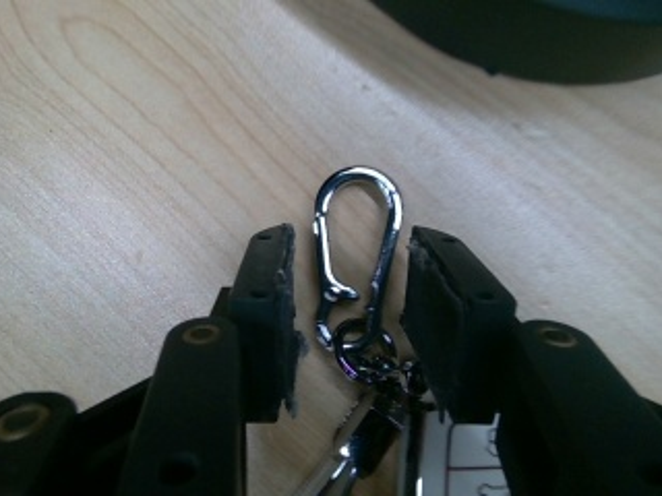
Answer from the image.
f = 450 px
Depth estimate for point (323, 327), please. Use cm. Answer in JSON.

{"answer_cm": 11.3}

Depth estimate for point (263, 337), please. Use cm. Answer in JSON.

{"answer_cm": 7.3}

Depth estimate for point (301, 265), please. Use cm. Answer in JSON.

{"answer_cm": 11.4}

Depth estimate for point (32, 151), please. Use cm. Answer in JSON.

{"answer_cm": 11.3}

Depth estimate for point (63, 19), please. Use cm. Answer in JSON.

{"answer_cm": 11.5}

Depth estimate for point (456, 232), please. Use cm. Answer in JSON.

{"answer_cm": 11.6}

